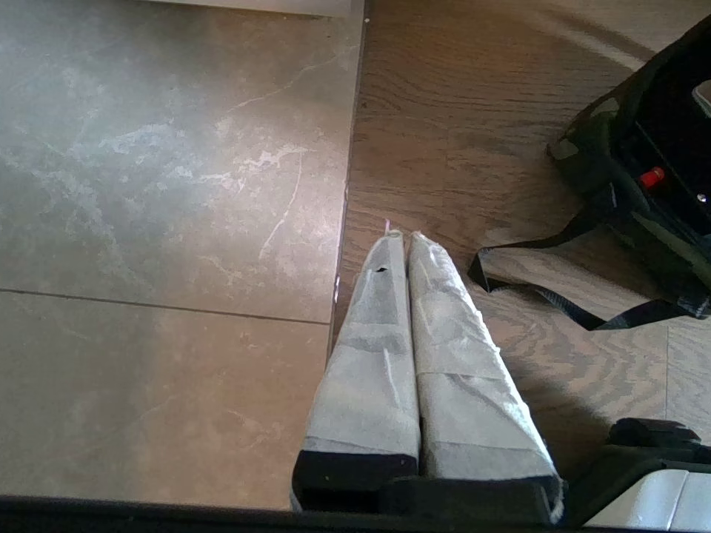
Seen from the camera, of point (1, 58) and the bag seen at (624, 221) the further one is point (1, 58).
The distance between the lens and point (100, 421) is 0.596 m.
From the lens, point (227, 388) is about 0.600 m away.
From the lens, point (575, 131) is about 0.565 m away.
Point (567, 468) has a depth from the camera of 0.592 m.
Looking through the camera, point (350, 194) is about 0.636 m away.
Point (175, 306) is at a depth of 0.614 m.
